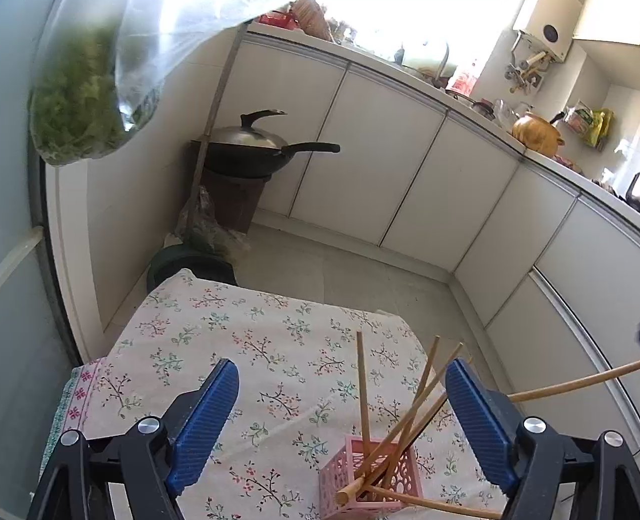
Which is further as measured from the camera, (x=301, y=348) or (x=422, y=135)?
(x=422, y=135)

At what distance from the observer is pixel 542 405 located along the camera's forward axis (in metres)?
0.67

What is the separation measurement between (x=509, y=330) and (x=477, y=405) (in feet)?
3.47

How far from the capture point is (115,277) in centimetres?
63.1

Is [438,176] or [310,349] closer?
[310,349]

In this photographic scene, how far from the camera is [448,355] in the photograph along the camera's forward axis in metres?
0.99

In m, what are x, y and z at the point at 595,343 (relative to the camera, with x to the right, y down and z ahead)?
(0.743, 0.210, 0.557)

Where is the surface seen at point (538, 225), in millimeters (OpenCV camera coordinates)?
(781, -142, 903)

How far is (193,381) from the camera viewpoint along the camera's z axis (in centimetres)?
34.9

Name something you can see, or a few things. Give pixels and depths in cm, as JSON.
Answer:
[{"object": "pink basket", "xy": [369, 486], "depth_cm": 24.3}, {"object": "floral worktop", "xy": [225, 317], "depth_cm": 44.9}]

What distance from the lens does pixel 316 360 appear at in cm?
44.7

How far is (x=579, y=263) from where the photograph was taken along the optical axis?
2.261 ft

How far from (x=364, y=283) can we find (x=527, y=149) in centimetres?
89.3

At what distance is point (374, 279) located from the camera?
124.2 centimetres

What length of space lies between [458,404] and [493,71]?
1.89 m

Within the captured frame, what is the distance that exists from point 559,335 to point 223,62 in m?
1.38

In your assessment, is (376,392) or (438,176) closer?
(376,392)

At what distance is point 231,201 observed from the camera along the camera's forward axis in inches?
35.86
